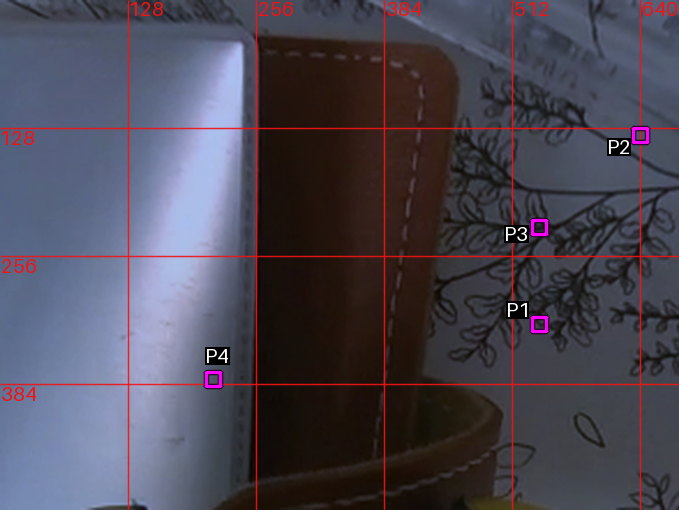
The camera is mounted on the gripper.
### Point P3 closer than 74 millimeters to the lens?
no

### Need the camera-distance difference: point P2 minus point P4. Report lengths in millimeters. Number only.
24

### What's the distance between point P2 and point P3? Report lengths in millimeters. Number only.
19

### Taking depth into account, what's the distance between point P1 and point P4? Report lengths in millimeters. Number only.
51

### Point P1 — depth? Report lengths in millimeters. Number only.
131

